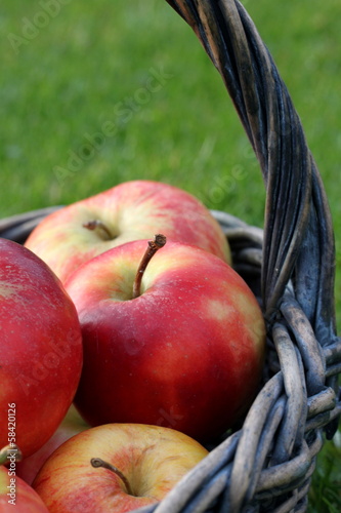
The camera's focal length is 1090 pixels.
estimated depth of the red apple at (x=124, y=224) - 18.8 inches
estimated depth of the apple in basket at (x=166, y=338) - 15.4 inches
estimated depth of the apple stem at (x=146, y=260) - 15.8 inches
